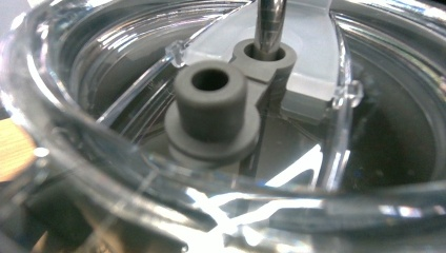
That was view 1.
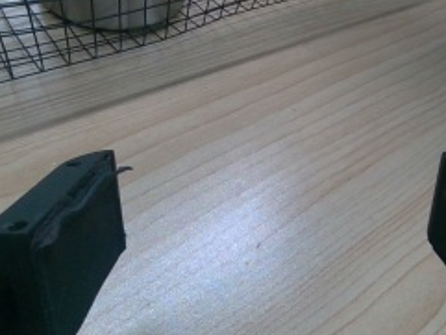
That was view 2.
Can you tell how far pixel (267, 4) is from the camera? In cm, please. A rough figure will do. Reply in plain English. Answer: Its depth is about 28 centimetres.
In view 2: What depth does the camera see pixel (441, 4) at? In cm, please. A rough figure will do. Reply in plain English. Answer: 32 centimetres.
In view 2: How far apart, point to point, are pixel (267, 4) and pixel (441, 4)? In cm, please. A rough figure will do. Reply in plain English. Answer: Estimated: 15 centimetres.
